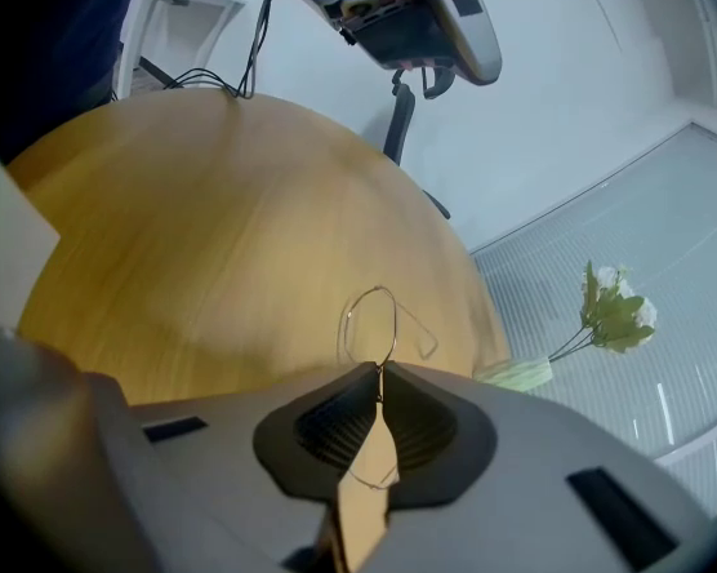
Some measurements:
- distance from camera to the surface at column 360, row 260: 21 centimetres.
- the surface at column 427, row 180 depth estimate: 94 centimetres.
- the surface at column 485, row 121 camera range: 62 centimetres.
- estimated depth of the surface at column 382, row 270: 23 centimetres.
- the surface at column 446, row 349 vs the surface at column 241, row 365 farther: The surface at column 446, row 349.
